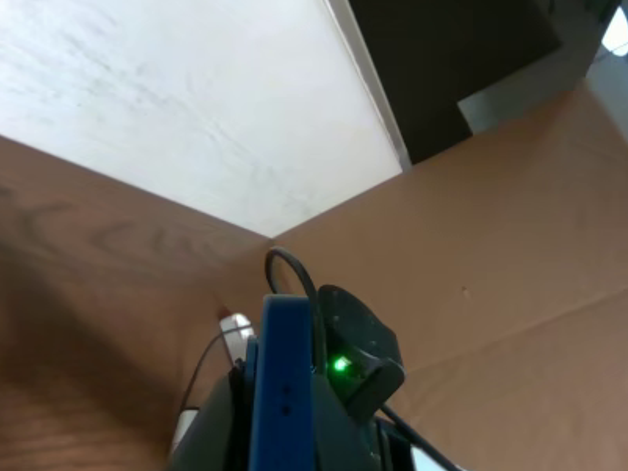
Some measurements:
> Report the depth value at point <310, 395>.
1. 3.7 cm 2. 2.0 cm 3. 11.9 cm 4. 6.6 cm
4
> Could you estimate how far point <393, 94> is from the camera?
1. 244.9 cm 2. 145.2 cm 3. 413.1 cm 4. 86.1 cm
4
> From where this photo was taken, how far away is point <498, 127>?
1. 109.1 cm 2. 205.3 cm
1
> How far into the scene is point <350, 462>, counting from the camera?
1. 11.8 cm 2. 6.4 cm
2
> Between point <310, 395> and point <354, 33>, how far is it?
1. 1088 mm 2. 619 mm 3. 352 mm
2
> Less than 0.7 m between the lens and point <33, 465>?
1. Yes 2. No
1
